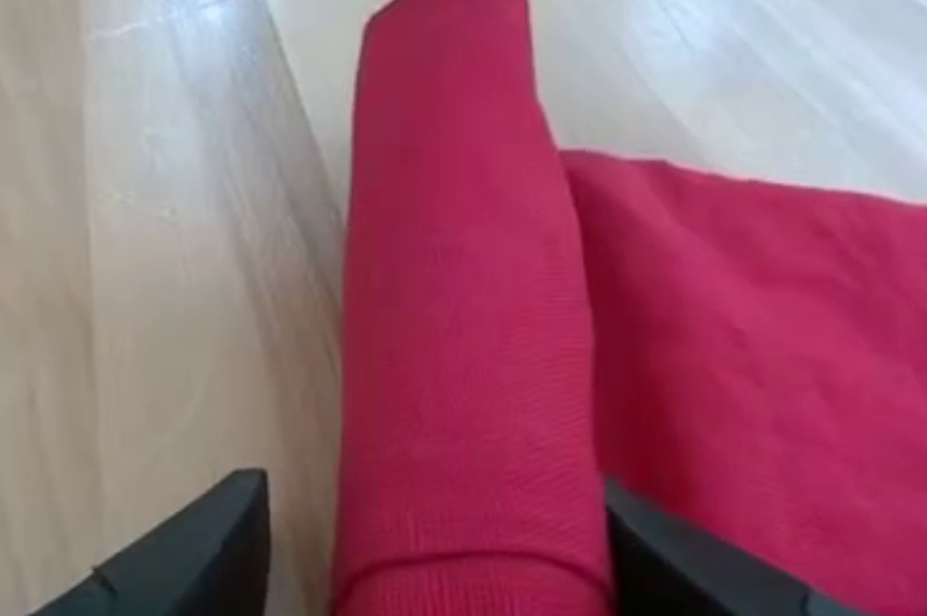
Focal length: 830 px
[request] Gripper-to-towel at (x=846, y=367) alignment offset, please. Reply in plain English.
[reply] 0.069 metres to the right and 0.009 metres up, roughly.
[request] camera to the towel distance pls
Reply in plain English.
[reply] Close to 0.130 metres.
